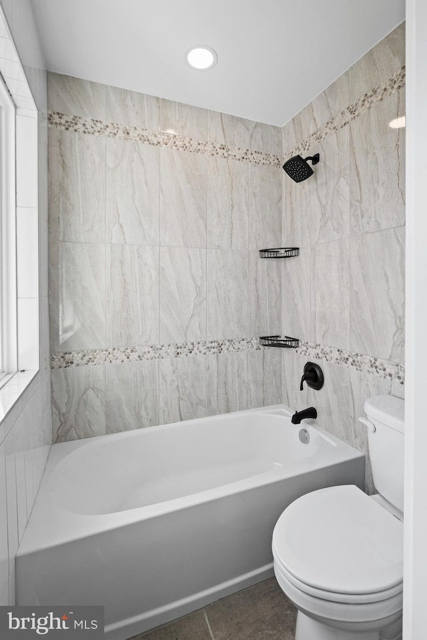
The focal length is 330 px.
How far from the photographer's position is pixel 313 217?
204 centimetres

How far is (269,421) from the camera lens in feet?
7.31

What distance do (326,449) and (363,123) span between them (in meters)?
1.72

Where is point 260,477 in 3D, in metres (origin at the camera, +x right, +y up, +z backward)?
(0.22, -0.73, -1.50)

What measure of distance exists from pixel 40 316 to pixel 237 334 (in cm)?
123

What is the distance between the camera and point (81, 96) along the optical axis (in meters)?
1.83

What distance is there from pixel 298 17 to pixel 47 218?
1.52m

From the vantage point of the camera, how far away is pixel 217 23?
57.2 inches

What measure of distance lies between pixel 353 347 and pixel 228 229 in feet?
3.58

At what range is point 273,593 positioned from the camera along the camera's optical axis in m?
1.48

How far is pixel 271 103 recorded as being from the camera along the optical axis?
2.06 meters

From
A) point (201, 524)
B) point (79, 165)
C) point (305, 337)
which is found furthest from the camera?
point (305, 337)

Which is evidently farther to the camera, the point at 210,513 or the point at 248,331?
the point at 248,331

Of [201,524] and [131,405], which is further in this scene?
[131,405]

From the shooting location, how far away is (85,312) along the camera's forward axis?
6.13ft

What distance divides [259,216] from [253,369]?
1.08 metres

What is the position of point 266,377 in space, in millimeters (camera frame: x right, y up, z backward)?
(384, -418, -2357)

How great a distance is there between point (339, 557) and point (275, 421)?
45.1 inches

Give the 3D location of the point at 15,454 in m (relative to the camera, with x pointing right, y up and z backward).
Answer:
(-0.66, -0.45, -1.09)

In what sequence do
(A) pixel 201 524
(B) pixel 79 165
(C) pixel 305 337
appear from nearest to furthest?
1. (A) pixel 201 524
2. (B) pixel 79 165
3. (C) pixel 305 337

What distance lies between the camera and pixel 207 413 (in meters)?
2.19

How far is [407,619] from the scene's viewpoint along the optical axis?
763 mm

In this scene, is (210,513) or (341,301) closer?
(210,513)
